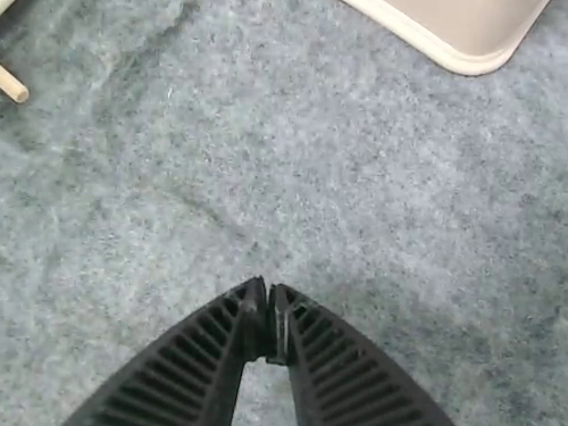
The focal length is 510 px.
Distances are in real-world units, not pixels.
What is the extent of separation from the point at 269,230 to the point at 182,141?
0.138ft

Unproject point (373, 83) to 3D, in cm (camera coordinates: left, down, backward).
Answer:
(-3.2, -4.6, -18.2)

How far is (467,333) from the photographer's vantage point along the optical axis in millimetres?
156

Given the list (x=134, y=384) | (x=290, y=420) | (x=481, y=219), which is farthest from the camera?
(x=481, y=219)

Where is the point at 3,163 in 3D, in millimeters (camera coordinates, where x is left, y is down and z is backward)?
(88, -16, -166)

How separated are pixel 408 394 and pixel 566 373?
9.2 centimetres

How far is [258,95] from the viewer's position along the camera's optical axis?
178 mm

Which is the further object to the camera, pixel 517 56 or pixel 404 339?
pixel 517 56

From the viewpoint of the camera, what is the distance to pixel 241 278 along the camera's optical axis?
15.9 centimetres

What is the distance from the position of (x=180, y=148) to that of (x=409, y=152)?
0.255 feet

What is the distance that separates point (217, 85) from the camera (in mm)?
179

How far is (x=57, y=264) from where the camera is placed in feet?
0.517

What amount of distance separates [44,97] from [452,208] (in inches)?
5.53

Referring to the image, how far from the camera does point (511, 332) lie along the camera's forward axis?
15.7 centimetres

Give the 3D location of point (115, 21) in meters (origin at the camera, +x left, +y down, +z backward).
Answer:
(0.059, -0.067, -0.184)

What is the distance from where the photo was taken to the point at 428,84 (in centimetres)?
18.2

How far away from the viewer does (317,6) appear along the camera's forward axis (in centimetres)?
19.0

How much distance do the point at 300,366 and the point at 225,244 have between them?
6.9cm

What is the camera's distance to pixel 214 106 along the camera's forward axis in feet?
0.579

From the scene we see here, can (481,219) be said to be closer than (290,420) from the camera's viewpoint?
No

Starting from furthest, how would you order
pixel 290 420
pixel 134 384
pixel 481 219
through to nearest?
pixel 481 219
pixel 290 420
pixel 134 384

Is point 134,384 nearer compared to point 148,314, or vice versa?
point 134,384

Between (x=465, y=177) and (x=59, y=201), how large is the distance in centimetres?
13.2
